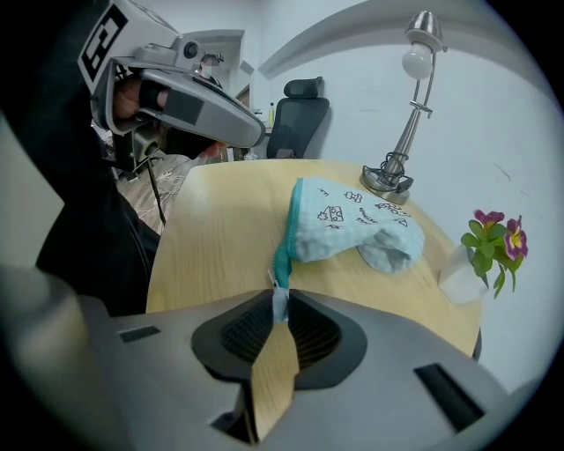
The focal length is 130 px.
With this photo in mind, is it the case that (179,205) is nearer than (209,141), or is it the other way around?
(209,141)

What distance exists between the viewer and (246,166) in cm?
32.0

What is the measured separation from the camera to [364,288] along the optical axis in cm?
12.8

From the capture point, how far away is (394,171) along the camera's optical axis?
27.2 cm

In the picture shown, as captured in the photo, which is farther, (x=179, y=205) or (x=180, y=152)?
(x=179, y=205)

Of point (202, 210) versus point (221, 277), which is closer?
point (221, 277)

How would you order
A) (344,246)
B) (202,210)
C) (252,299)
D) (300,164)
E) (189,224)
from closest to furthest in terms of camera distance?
(252,299) < (344,246) < (189,224) < (202,210) < (300,164)

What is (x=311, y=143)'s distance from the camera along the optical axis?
0.941 m

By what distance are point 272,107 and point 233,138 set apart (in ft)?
4.817

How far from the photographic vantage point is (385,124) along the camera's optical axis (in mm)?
416

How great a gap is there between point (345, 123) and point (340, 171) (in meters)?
0.518

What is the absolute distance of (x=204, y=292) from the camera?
11.2cm

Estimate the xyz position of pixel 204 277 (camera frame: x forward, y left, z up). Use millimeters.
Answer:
(122, 80, -55)

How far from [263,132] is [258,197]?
0.475ft

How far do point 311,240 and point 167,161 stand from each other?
342.1cm

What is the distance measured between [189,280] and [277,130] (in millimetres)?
1202

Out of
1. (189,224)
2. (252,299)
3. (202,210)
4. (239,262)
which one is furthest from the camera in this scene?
(202,210)

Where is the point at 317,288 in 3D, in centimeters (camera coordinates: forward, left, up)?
(12.6, -3.7, -6.6)

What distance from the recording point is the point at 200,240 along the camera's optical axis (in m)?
0.154

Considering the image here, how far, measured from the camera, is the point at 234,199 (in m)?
0.218

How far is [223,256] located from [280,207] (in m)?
0.117

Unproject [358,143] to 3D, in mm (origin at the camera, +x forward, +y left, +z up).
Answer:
(587, -410, 438)

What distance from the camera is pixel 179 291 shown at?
0.351 ft
